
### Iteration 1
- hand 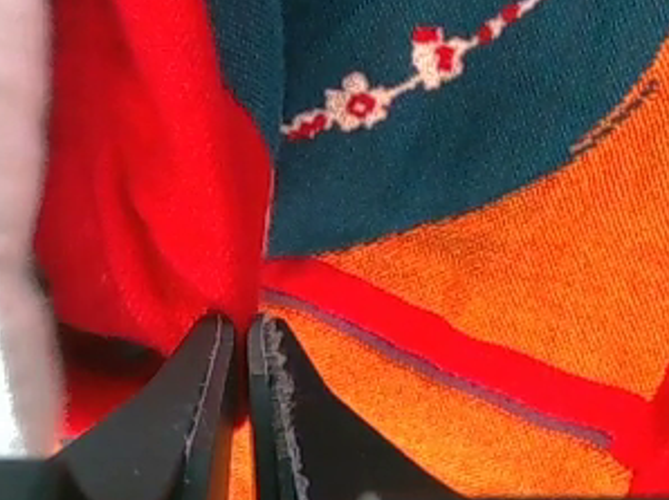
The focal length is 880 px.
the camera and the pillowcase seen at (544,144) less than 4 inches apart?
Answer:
no
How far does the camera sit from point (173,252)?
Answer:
It's about 6.4 inches away.
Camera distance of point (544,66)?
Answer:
Somewhere near 7.7 inches.

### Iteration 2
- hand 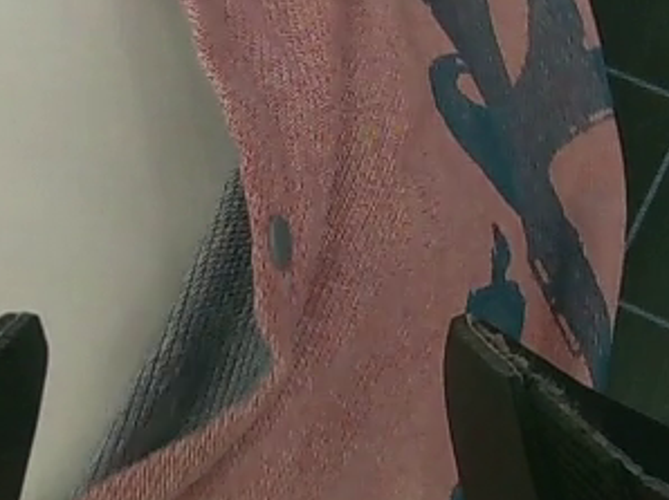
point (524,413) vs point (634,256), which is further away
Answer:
It would be point (634,256).
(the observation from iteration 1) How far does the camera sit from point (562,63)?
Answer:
It's 7.6 inches away.

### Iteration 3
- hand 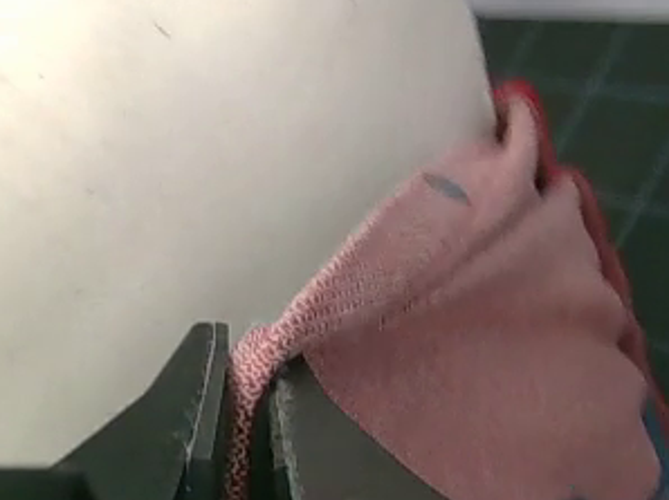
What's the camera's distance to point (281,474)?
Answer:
3.2 inches.
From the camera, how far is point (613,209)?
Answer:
The camera is 29.8 inches from point (613,209).
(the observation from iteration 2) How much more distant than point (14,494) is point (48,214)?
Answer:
3.1 inches farther.
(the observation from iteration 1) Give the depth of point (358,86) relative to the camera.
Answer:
8.1 inches or so.
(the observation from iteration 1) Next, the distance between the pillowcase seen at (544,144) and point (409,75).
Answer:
Just about 1.3 inches.
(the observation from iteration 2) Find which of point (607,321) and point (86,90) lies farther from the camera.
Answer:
Point (607,321) sits farther back.
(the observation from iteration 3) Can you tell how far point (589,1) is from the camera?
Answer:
It's about 35.0 inches away.
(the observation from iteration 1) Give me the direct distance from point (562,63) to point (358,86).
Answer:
My estimate is 1.8 inches.
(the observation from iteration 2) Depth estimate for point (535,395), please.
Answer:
4.3 inches from the camera.
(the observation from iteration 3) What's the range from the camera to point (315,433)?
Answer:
3.7 inches, roughly.
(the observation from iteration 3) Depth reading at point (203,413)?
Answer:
The depth is 3.8 inches.
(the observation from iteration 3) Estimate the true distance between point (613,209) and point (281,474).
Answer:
Estimated: 28.2 inches.
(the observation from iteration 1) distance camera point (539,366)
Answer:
Maybe 8.4 inches.
